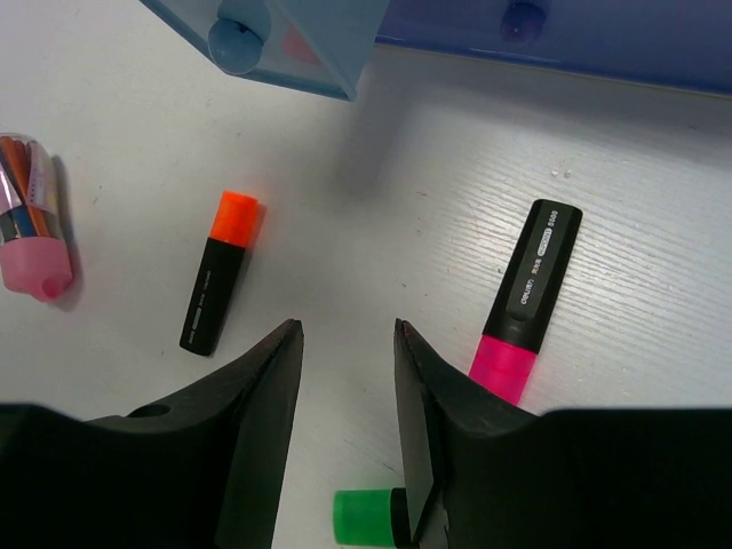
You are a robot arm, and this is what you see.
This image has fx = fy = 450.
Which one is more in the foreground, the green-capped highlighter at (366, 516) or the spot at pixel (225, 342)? Closer: the green-capped highlighter at (366, 516)
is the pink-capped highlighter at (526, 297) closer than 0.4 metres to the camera yes
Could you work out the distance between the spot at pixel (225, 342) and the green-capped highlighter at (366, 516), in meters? Straight line: 0.136 metres.
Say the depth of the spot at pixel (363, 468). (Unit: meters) That's 0.241 metres.
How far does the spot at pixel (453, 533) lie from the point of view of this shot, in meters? It's about 0.067 metres away.
